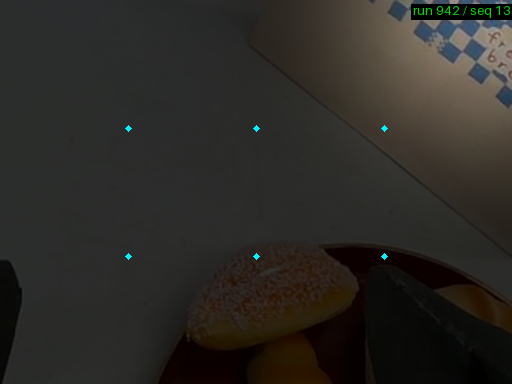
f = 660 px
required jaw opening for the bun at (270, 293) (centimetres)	5.5
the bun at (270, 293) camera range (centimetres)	36.3
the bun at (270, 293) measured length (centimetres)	9.7
